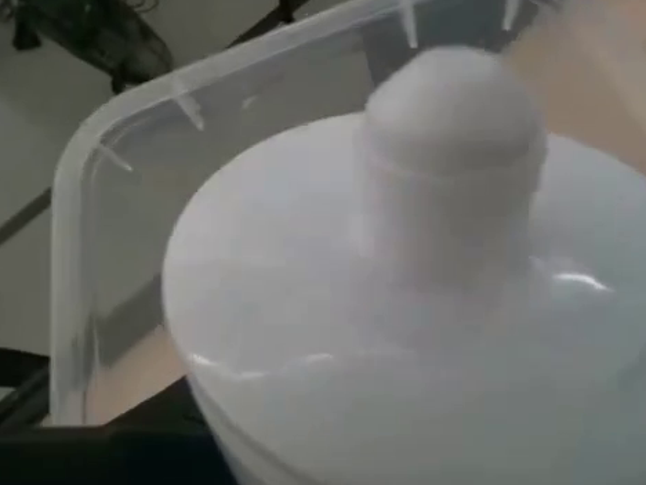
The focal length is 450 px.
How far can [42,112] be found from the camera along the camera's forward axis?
173.2 centimetres

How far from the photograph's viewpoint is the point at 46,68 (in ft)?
5.990

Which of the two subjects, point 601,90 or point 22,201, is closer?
point 601,90

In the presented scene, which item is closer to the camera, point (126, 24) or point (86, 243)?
point (86, 243)

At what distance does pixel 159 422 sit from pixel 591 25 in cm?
37.0

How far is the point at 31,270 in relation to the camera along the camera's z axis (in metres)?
1.491

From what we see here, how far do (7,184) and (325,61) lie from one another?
1.868m

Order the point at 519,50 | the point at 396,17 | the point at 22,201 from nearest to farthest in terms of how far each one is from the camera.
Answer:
the point at 396,17 → the point at 519,50 → the point at 22,201

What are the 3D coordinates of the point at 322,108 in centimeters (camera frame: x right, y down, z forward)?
(0.0, -5.5, 18.4)

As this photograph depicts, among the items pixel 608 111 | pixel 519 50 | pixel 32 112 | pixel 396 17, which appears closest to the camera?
pixel 396 17

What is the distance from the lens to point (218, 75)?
168 mm

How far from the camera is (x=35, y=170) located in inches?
64.03

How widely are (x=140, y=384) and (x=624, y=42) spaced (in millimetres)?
402

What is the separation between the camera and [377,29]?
0.167 metres

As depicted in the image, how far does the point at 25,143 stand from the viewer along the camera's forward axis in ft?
5.556

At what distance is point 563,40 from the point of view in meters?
0.309

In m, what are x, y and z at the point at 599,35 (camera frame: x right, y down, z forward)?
(0.192, -0.144, 0.304)

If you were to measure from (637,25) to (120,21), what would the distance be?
4.869 ft

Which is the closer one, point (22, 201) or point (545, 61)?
point (545, 61)

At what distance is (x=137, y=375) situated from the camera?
11.98 inches

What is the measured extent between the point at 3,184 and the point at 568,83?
6.227ft

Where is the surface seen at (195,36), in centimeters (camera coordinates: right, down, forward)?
(-48.3, -78.0, 170.2)
